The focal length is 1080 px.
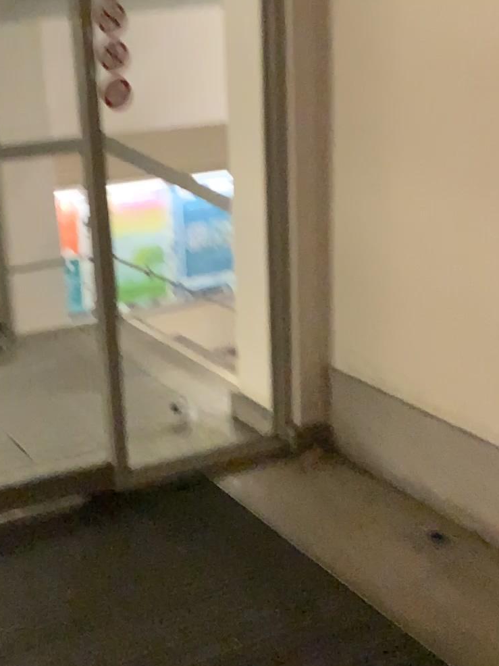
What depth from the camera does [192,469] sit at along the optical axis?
3731 millimetres

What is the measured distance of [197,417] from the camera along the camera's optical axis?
4094mm

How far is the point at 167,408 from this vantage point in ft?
13.7

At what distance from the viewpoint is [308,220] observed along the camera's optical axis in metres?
3.55

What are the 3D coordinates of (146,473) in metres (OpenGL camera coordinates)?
(-0.35, -0.48, -3.67)

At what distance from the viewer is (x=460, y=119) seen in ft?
9.68

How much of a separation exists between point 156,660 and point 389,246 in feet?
4.74

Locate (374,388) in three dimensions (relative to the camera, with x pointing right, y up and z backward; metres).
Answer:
(0.41, -0.18, -3.56)

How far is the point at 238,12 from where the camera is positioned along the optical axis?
3.47 metres

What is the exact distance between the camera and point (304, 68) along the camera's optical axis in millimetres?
3448

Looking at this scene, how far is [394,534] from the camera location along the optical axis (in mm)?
3237

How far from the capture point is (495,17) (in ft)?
9.07

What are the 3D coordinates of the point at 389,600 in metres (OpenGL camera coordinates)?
(0.37, -0.70, -2.86)
